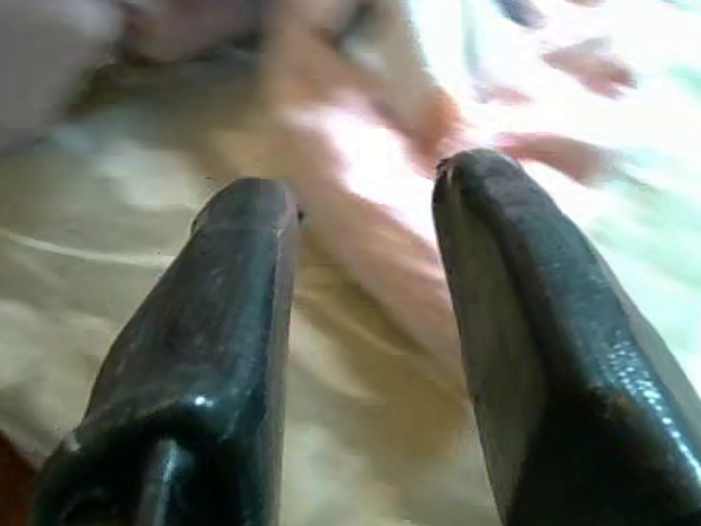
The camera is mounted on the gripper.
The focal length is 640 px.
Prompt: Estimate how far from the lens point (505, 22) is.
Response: 18.9 cm.

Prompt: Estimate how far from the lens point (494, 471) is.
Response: 7.5 cm.

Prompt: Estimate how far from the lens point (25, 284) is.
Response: 23.5 cm.

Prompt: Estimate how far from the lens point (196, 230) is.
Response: 7.8 cm.

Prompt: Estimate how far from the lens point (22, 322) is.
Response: 23.5 cm.

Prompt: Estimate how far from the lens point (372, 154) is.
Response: 19.2 cm.

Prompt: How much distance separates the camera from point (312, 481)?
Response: 19.7 cm.

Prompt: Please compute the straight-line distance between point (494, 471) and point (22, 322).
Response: 21.2 cm.

